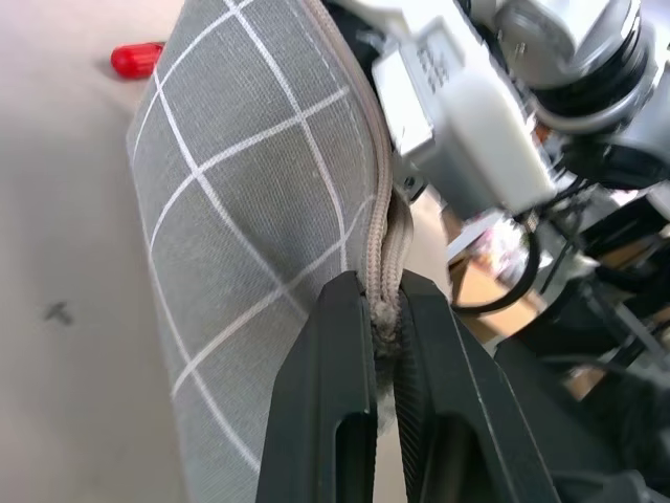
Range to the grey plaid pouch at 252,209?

0.109 metres.

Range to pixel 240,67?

0.111 metres.

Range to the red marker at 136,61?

0.241 metres.

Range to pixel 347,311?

0.075 metres.

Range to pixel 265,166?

0.108 metres.

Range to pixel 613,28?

0.184 metres.

